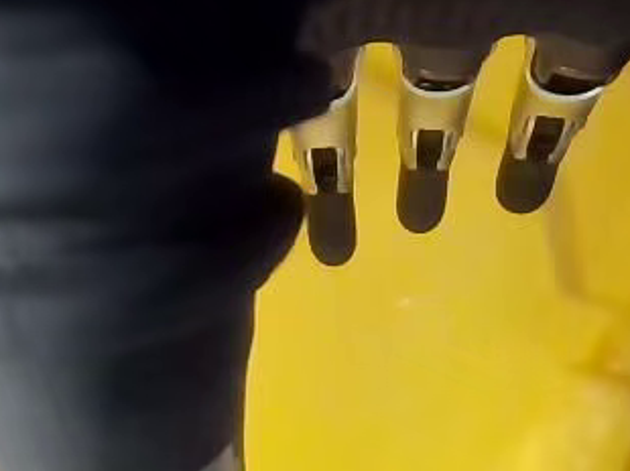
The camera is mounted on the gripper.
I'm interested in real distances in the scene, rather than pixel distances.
From the point at (161, 210) to the point at (545, 59) it is 8.2 cm.
The z-distance from the camera to the point at (155, 216) is 5.2 cm.
The estimated distance from the point at (624, 51) to the point at (155, 216) is 8.1 cm.
The camera is separated from the point at (161, 210) by 5.2 cm.
The range from the camera to the point at (545, 59) is 11.0 cm.
The point at (116, 402) is at a depth of 5.6 cm.
